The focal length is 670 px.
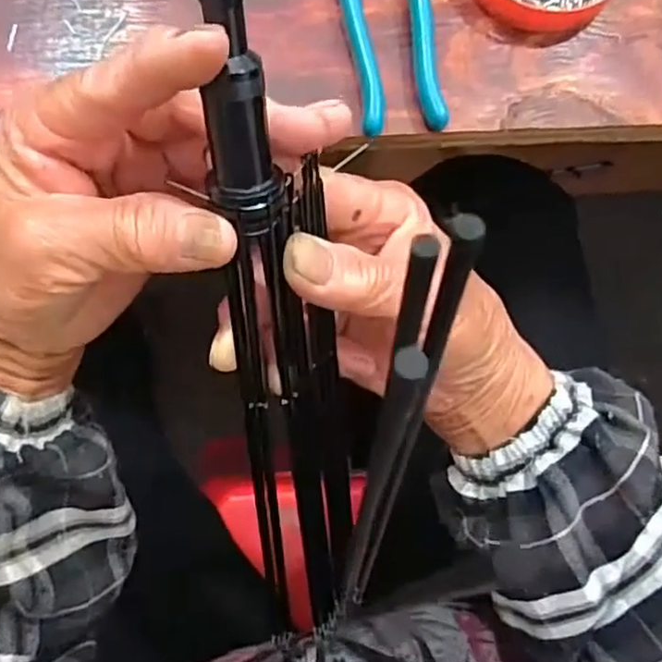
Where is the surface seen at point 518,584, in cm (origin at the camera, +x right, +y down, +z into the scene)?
(7.3, 9.9, 26.8)

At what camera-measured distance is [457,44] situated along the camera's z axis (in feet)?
1.02

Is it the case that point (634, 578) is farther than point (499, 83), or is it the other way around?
point (499, 83)

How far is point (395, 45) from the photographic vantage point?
1.010ft

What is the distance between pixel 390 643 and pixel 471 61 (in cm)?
29.3

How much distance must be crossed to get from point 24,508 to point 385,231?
0.544 ft

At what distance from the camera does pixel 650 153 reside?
3.800ft

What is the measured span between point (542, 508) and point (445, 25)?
22.2 centimetres

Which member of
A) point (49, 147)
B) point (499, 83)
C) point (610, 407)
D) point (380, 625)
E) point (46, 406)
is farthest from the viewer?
point (380, 625)

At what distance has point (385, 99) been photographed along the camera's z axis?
30.0 cm

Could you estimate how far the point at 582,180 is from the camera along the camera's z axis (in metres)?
1.16

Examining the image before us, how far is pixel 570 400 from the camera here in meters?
0.28

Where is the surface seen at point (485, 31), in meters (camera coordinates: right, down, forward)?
(0.074, -0.144, 0.314)

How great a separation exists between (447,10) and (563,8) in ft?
0.18

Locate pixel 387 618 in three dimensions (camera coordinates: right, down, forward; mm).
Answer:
(30, 154, 367)

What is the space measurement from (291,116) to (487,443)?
158mm

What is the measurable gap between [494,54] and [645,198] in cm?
100.6

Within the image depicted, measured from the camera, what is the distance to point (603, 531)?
0.26 m

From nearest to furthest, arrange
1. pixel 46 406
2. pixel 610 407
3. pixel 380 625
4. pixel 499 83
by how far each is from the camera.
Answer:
pixel 46 406, pixel 610 407, pixel 499 83, pixel 380 625

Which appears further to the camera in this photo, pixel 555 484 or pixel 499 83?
pixel 499 83

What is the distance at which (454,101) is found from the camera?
1.004ft

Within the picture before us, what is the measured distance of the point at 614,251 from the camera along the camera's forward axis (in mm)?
1214
